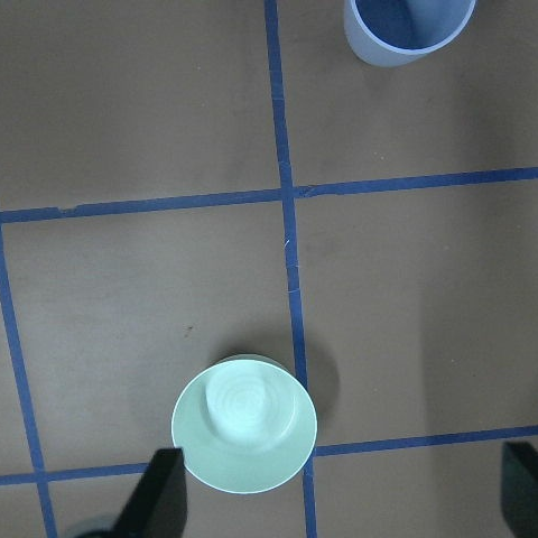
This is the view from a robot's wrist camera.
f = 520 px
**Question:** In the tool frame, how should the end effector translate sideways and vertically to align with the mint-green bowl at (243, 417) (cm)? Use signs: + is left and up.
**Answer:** (6.5, -11.0)

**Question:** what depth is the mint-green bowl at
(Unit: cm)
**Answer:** 47.0

